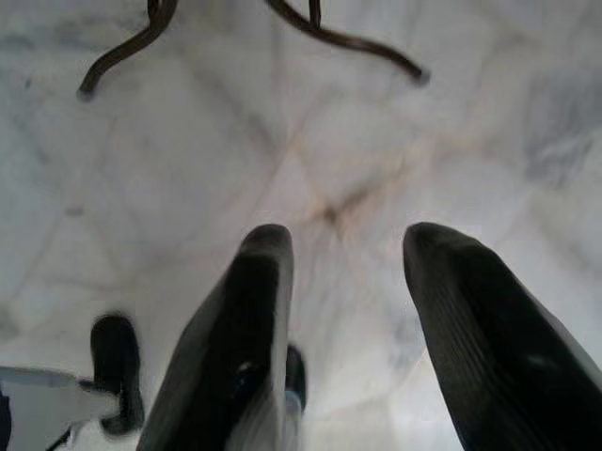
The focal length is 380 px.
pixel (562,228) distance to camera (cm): 68
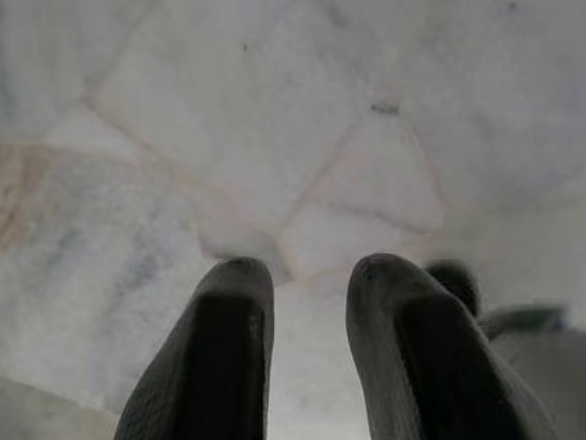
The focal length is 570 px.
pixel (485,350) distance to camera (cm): 7
